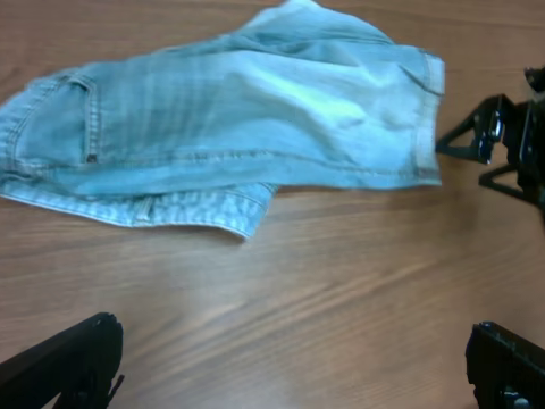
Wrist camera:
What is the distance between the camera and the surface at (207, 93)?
35.8 cm

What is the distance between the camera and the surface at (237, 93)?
37.4 cm

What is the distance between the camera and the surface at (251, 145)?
40.9 cm

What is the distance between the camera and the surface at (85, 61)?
42.4 cm

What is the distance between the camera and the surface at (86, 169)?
34.4 cm

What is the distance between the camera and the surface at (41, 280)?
36.8 cm

